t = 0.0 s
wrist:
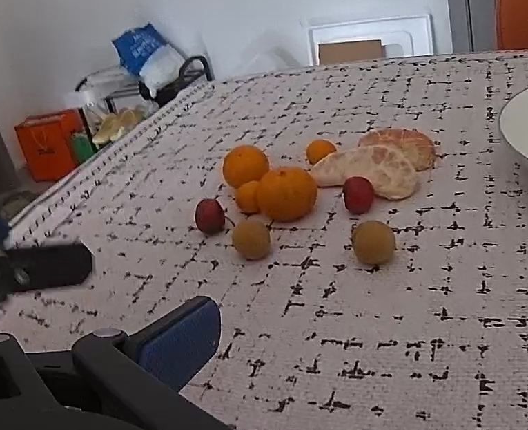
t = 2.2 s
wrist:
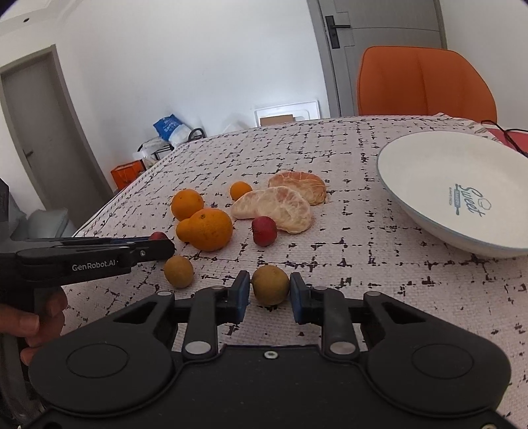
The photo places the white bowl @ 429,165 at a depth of 23 cm.
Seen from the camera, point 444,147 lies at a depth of 23 cm.
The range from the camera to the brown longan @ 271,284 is 15 cm.
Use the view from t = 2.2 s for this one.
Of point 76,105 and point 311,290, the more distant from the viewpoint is point 76,105.
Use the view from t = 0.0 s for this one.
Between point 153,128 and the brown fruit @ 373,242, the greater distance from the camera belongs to point 153,128.
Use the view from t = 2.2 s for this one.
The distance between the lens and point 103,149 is 219 cm.
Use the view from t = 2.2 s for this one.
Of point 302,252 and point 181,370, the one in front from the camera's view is point 181,370.
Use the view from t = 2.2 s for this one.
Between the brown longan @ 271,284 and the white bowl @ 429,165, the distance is 22 cm.
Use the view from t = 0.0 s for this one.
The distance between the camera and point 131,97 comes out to 214 cm.
